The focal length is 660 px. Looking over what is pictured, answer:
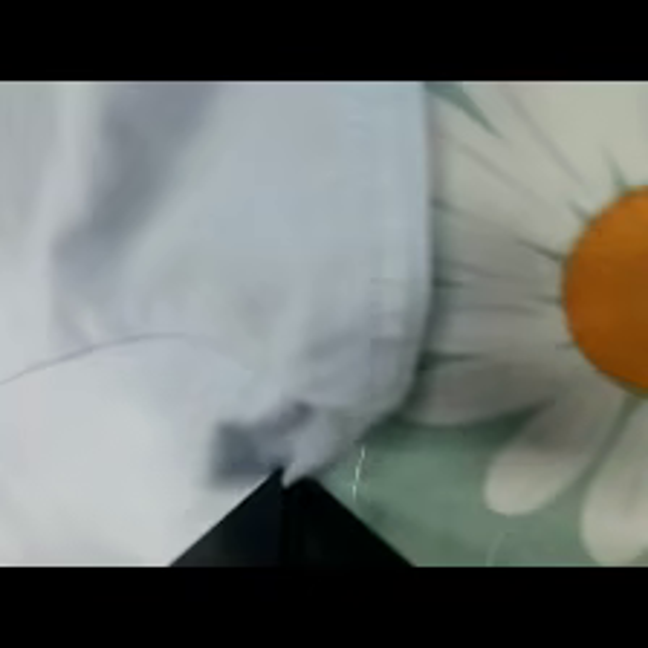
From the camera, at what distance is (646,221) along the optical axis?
10.7 cm

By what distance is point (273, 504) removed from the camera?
0.16 m

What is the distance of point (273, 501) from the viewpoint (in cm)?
16.3
